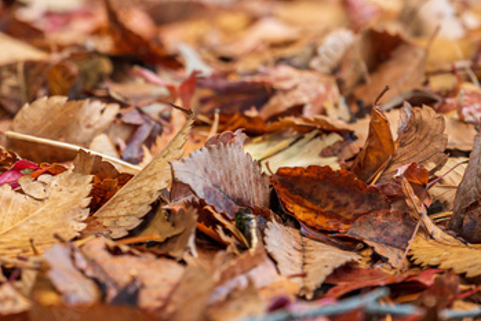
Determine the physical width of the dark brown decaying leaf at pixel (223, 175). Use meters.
0.039
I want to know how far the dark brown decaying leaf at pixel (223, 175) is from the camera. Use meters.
0.539
